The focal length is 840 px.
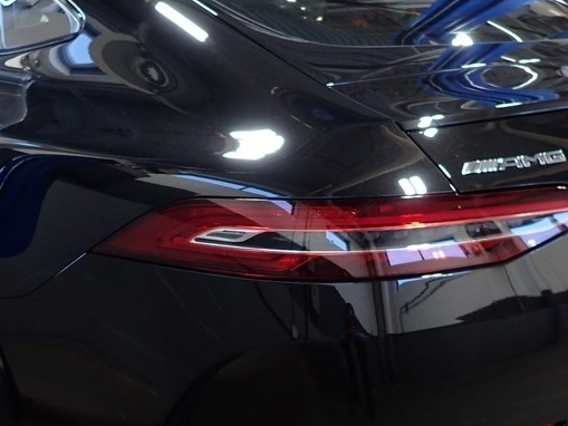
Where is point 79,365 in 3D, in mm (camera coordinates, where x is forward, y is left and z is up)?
(1217, 301, -224)

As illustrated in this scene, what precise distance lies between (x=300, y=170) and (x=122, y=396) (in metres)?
0.41

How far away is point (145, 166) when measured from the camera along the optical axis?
3.81ft

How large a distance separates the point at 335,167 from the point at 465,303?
231mm

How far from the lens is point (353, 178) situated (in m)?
1.03

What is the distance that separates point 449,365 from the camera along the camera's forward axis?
1020 mm

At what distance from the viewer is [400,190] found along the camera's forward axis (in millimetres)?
1024

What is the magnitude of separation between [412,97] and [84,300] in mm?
543

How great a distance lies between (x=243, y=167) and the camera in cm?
108

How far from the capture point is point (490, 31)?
1551 mm

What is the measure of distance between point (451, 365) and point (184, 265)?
1.17 feet

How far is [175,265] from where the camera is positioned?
108cm

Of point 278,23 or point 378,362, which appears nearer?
point 378,362

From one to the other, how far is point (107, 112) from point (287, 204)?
0.40 meters

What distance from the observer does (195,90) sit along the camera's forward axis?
1220 millimetres

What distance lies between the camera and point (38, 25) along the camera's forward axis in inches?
60.9

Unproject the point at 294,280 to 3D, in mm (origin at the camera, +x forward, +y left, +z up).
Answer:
(1012, -12, -82)

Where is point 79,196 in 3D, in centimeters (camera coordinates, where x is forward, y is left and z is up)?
(122, 30, 2)

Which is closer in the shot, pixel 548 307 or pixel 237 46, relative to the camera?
pixel 548 307

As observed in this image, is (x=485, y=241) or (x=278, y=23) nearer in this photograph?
(x=485, y=241)

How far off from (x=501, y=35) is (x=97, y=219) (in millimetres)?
815
